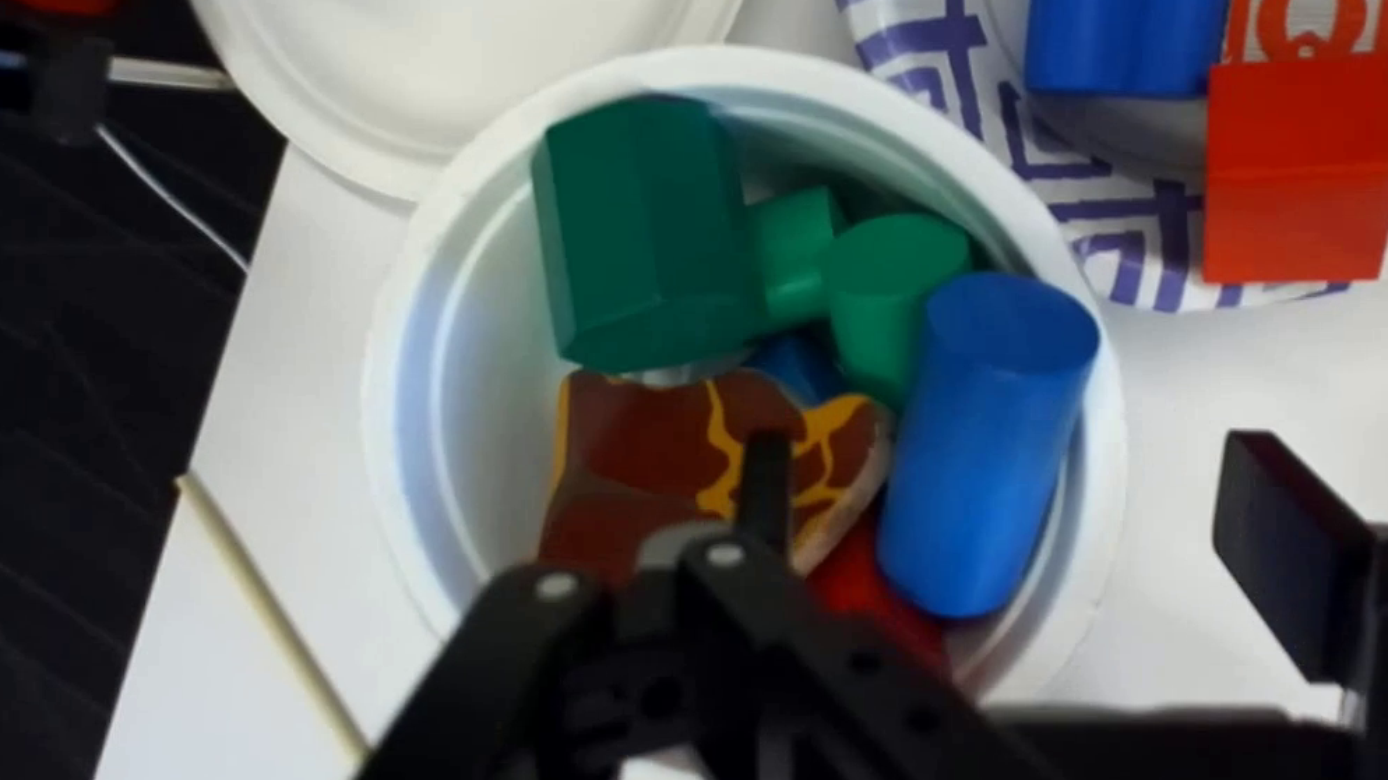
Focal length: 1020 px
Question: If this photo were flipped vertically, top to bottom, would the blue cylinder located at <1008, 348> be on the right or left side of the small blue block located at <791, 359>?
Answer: Right

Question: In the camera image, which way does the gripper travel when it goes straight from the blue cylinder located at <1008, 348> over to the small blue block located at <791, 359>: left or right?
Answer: Left

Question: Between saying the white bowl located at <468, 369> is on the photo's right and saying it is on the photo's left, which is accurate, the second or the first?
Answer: The second

